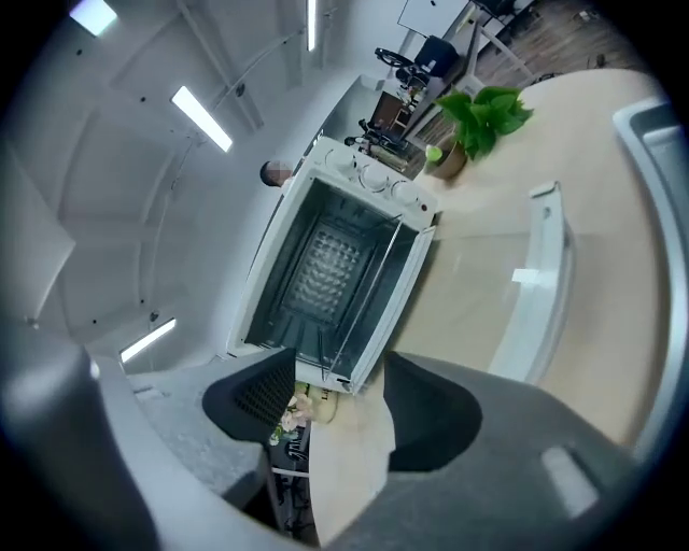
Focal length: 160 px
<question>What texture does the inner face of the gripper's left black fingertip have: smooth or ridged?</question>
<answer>Ridged</answer>
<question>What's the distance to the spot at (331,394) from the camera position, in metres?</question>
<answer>0.35 metres</answer>
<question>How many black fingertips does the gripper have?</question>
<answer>The gripper has two black fingertips.</answer>
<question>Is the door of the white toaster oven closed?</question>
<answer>No, the oven door is open.</answer>
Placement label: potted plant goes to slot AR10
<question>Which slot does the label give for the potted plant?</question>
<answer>The label gives slot AR10 for the potted plant.</answer>
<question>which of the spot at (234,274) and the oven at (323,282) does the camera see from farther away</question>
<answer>The spot at (234,274)</answer>
